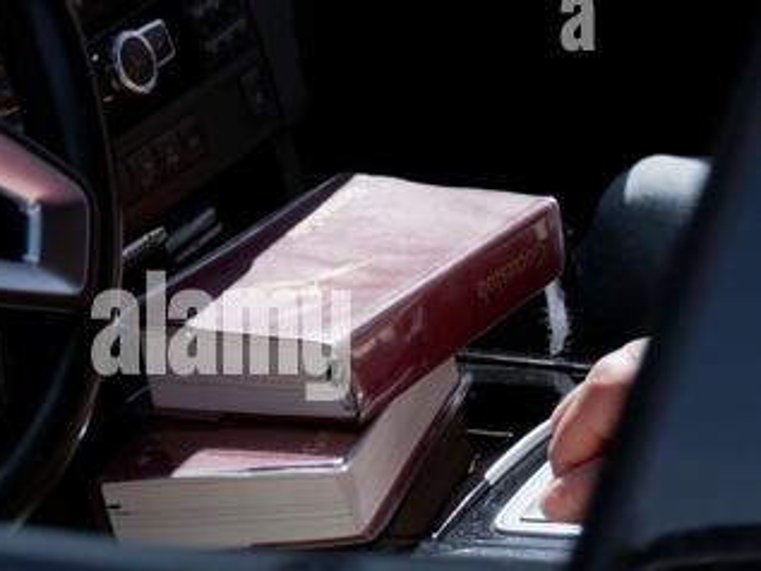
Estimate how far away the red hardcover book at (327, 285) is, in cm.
232.5
